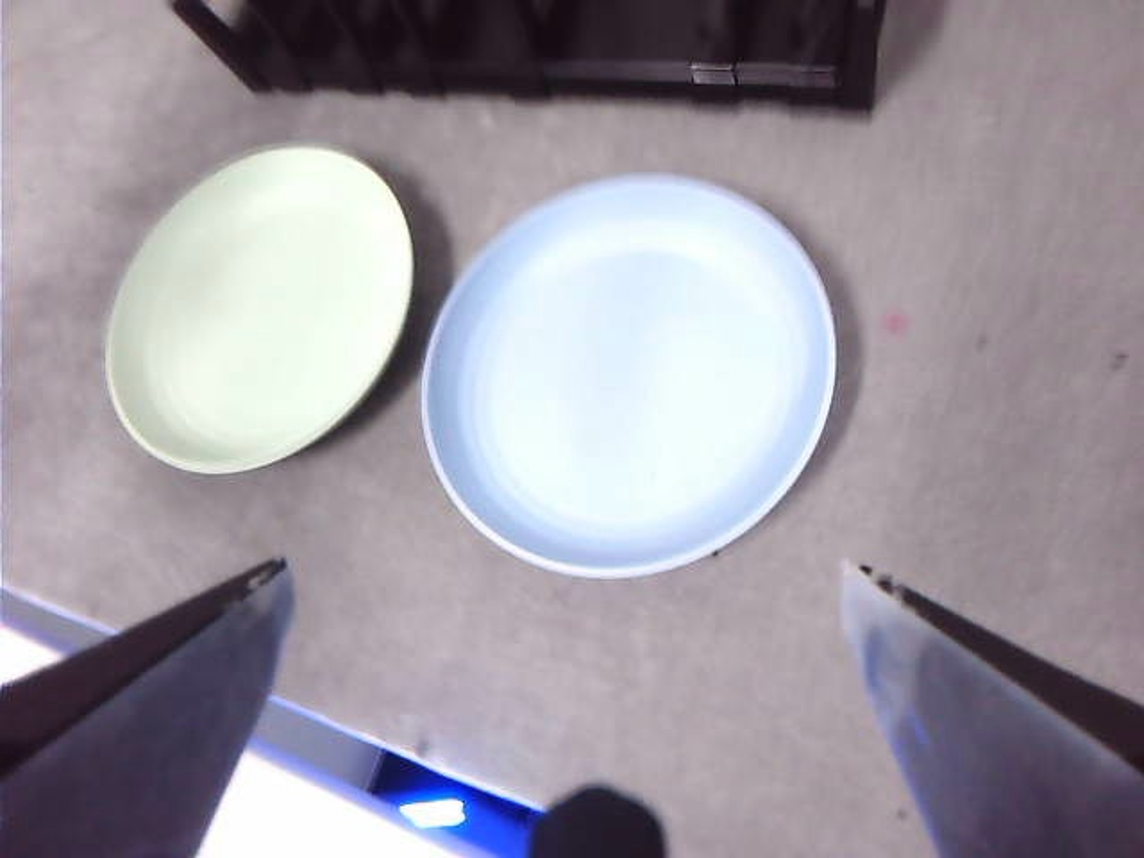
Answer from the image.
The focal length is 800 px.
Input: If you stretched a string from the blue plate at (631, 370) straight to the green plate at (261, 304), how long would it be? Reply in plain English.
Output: 23.7cm or so.
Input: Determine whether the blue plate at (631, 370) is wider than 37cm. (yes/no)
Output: No.
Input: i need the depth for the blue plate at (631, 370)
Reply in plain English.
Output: About 40.0cm from the camera.
